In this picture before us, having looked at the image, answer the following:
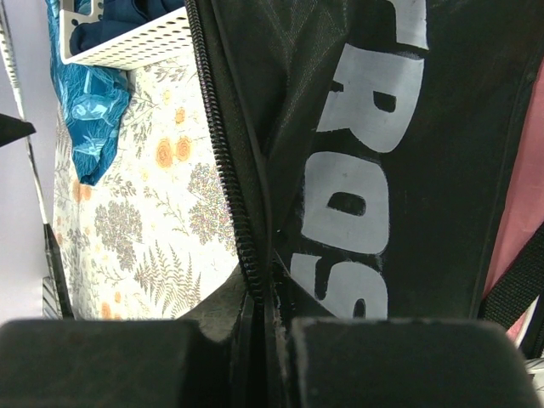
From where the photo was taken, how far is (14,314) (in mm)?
753

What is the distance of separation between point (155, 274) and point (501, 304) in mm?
392

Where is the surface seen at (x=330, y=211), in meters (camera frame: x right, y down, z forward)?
(0.037, 0.005, 0.238)

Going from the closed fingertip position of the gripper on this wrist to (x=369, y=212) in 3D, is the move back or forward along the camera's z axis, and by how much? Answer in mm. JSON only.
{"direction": "forward", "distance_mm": 88}

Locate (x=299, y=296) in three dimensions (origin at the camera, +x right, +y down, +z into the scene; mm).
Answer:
(7, 23, 92)

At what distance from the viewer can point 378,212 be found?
0.237 metres

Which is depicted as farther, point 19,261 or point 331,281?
point 19,261

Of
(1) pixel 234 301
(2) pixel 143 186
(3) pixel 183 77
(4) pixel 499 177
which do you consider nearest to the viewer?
(1) pixel 234 301

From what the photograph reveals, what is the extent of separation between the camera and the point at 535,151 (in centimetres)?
20.1

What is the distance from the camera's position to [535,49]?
199mm

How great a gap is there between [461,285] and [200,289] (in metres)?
0.279

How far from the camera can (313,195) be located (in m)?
0.237

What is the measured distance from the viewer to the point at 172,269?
450 mm

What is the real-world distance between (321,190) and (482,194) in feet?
0.308

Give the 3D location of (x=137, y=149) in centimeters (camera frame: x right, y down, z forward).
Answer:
(-18.2, -7.4, 49.3)

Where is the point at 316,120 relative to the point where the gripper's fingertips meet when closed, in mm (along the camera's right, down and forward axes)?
(31, -70, 73)

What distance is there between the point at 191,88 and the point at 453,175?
29.5cm

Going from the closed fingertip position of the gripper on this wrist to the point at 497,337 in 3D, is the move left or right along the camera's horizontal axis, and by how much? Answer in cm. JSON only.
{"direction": "right", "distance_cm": 2.5}

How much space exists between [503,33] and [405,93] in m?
0.058

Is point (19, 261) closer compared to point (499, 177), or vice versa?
point (499, 177)

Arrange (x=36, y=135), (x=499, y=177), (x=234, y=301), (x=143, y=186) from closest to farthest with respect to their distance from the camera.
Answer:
(x=234, y=301) < (x=499, y=177) < (x=143, y=186) < (x=36, y=135)

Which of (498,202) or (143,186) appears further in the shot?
(143,186)

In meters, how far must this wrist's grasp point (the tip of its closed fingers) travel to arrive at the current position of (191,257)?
0.290

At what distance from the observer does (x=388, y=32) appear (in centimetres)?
22.5

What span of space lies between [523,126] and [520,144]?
1.0 centimetres

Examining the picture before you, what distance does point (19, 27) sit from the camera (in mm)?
631

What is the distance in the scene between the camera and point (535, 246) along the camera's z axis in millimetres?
199
